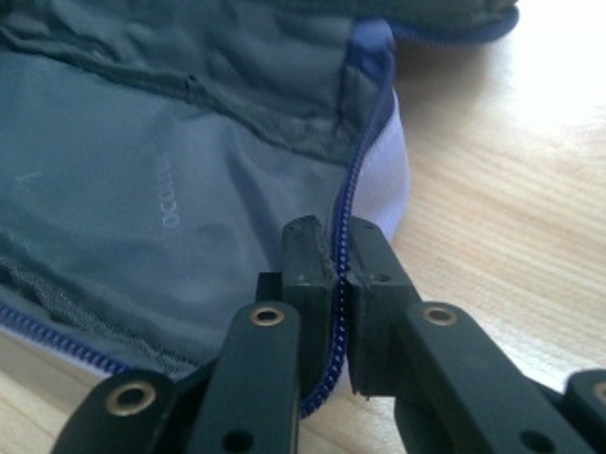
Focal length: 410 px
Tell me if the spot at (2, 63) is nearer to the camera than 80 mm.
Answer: no
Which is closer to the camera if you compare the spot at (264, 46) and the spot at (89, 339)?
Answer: the spot at (89, 339)
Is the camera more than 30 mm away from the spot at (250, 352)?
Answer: yes
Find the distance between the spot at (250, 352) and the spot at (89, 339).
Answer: 54 mm
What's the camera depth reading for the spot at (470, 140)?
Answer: 154 mm
